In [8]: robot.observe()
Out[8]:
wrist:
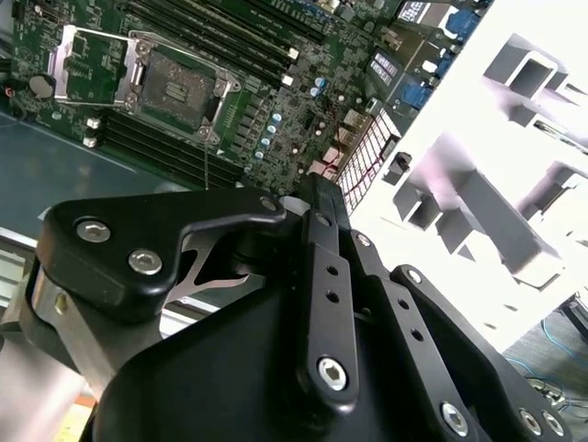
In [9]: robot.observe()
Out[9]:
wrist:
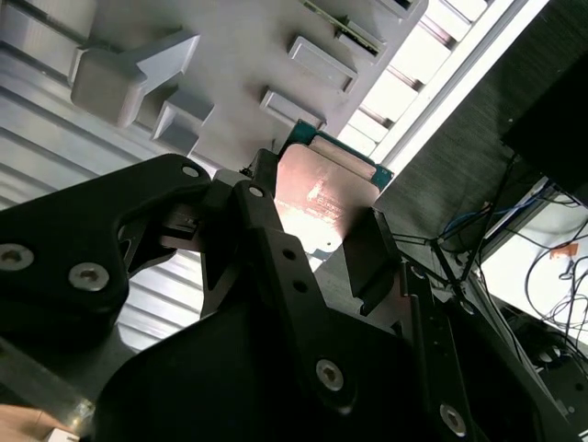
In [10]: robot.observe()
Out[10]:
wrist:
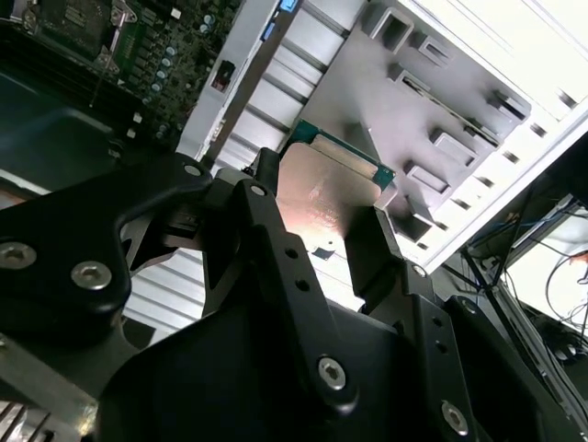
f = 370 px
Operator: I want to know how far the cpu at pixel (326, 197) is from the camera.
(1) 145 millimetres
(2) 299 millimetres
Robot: (1)
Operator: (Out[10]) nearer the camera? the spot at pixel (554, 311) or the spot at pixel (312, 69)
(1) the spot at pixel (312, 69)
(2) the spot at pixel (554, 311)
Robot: (1)
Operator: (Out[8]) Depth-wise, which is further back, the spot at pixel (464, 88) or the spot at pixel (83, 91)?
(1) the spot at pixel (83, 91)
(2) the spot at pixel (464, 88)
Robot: (1)
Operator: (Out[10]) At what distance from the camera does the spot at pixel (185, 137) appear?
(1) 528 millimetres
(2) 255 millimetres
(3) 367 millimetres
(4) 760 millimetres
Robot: (2)
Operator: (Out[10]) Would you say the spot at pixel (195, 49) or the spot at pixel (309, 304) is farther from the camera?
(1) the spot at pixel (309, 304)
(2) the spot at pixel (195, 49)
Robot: (2)
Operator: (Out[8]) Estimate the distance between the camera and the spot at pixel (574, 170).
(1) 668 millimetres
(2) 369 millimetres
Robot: (2)
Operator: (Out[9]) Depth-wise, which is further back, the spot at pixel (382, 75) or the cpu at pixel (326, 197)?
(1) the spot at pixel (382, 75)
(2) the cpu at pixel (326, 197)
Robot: (1)
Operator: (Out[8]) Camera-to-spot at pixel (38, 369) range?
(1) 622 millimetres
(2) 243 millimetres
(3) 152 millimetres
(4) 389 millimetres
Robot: (4)
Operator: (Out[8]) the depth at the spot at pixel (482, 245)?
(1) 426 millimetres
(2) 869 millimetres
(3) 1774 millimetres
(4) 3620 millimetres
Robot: (1)
